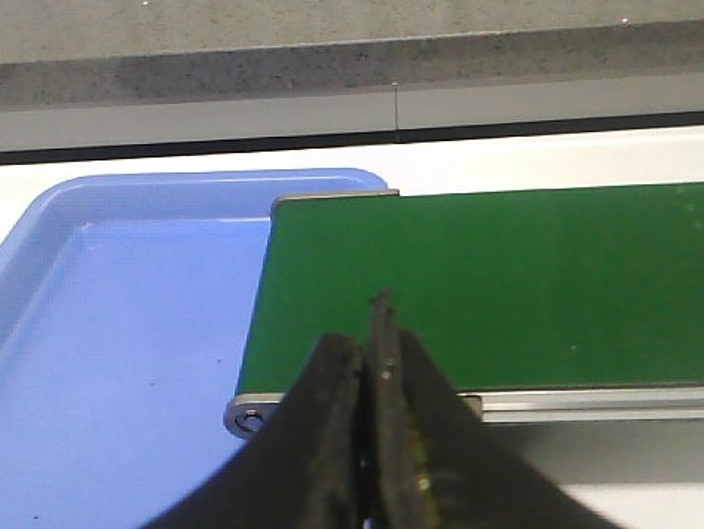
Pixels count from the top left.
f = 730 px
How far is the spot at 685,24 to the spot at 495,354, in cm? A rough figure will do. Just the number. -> 35
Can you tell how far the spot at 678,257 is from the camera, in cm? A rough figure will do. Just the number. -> 38
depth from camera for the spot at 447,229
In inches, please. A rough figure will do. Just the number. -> 16
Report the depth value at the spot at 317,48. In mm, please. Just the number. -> 563
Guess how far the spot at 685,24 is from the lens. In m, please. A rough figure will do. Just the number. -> 0.53
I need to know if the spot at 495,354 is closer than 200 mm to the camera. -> no
